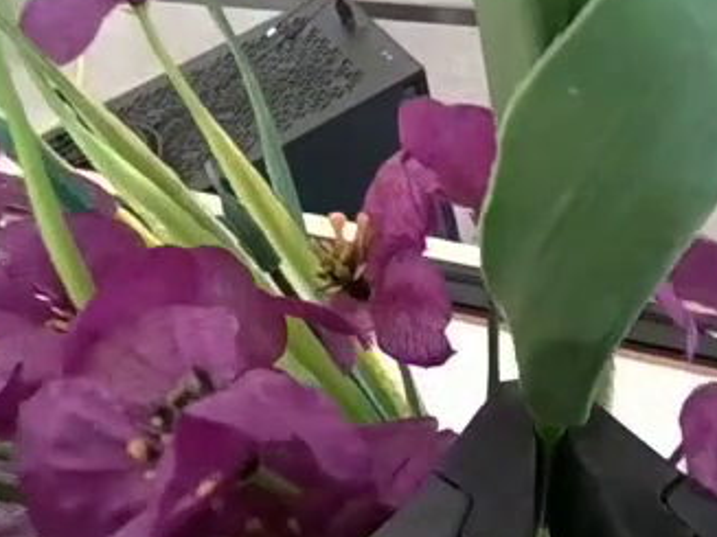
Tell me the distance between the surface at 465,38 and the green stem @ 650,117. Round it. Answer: They're about 184 centimeters apart.
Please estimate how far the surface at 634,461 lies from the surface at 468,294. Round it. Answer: About 30 centimeters.
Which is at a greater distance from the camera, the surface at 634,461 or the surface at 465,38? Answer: The surface at 465,38 is further away.
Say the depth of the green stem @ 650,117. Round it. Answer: 7 centimeters.
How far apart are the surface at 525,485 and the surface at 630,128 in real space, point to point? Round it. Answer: Estimated: 4 centimeters.
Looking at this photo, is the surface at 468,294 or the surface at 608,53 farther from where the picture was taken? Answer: The farther one is the surface at 468,294.
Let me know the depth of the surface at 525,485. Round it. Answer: Approximately 7 centimeters.
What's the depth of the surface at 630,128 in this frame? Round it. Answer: 7 centimeters or so.
